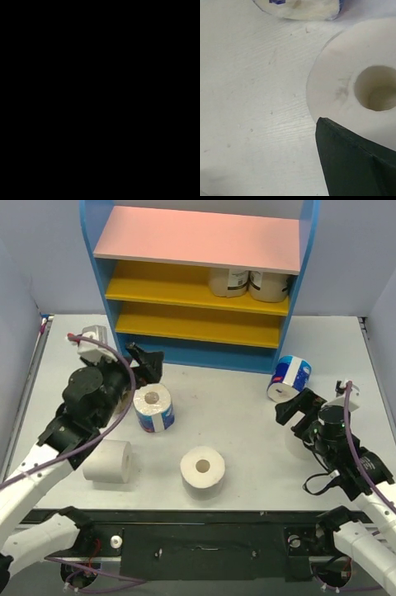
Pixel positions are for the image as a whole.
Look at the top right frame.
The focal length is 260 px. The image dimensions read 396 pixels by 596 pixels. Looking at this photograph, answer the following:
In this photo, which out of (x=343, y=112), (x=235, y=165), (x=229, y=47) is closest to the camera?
(x=343, y=112)

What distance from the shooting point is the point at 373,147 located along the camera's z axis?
4.12 inches

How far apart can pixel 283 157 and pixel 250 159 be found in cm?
4.9

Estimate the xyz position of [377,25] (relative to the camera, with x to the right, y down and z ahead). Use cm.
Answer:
(6.0, -5.7, 21.2)

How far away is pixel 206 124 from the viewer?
1.244 ft

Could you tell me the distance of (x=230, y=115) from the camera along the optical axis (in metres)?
0.367

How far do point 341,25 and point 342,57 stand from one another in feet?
0.410

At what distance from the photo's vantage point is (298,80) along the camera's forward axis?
339mm

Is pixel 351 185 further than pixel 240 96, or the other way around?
pixel 240 96

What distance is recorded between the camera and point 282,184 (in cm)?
33.0

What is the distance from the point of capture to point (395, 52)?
20.6 cm

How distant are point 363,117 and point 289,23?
19.4 centimetres

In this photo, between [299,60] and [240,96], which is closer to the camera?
[299,60]

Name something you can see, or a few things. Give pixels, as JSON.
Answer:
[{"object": "upright white roll", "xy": [390, 87]}]

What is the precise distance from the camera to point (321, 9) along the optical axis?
0.973 ft

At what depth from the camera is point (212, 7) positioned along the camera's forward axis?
0.403 meters

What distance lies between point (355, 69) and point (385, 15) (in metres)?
0.133

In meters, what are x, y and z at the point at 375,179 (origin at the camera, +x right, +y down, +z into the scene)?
(0.023, 0.025, 0.086)
